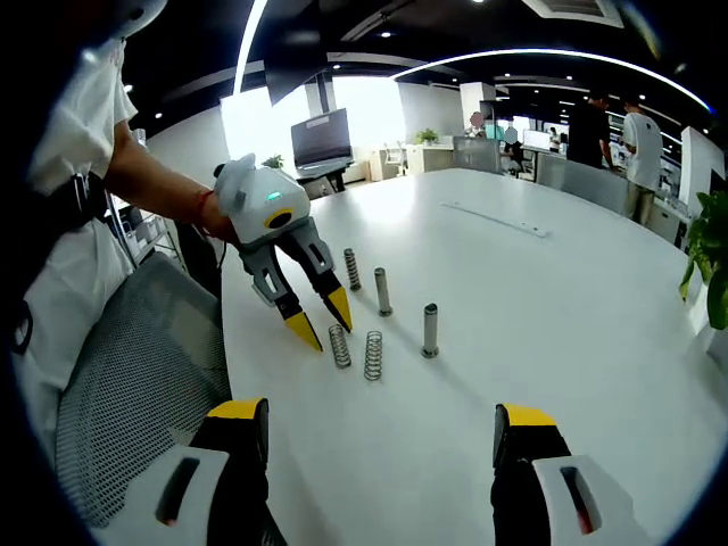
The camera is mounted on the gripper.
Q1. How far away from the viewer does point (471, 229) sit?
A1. 46 centimeters

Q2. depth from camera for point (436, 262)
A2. 37 centimeters

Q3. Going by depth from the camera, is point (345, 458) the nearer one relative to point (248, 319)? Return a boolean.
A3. true

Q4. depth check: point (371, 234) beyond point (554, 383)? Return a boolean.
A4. true

